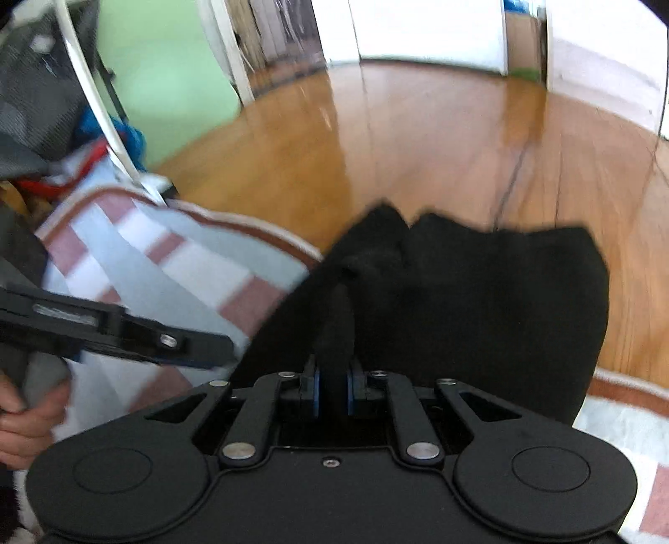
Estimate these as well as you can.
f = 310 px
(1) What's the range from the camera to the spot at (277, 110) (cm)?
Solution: The spot at (277, 110) sits about 75.6 centimeters away.
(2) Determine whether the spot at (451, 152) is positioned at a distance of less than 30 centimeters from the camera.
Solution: No
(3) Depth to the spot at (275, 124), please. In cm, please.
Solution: It's about 66.5 centimeters away.
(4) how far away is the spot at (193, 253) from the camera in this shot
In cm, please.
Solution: Close to 37.5 centimeters.
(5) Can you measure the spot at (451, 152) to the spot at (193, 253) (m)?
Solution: 0.403 meters
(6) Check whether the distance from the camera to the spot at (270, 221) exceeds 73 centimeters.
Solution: No
